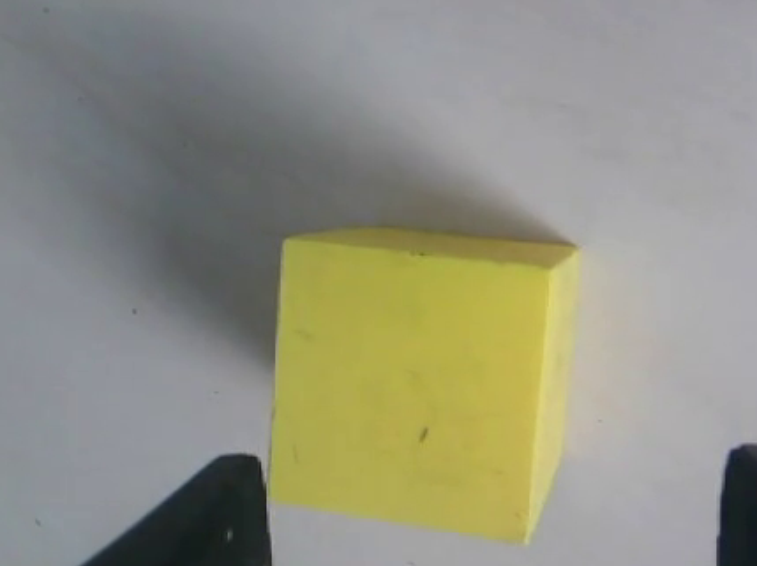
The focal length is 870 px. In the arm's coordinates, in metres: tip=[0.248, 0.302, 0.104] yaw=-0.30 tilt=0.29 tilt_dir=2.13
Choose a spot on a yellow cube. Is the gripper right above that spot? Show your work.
Yellow cube: pixel (426, 342)
Spot straight below the gripper: (555, 383)
Offset right in the image: about -0.027 m
Offset up in the image: about 0.007 m
Image right, in the arm's axes = (cos(yaw), sin(yaw)) = (cos(-0.30), sin(-0.30)) = (0.955, -0.296)
Image up, in the arm's axes = (-sin(yaw), cos(yaw)) = (0.296, 0.955)
Move = offset right * image right + offset up * image up = -0.027 * (0.955, -0.296) + 0.007 * (0.296, 0.955) = (-0.024, 0.015) m
Goal = tip + move = (0.248, 0.302) + (-0.024, 0.015) = (0.224, 0.317) m
Distance to move = sqrt((-0.024)^2 + 0.015^2) = 0.028 m
Lined up (within 0.02 m)? 0.028 >= 0.02, so no
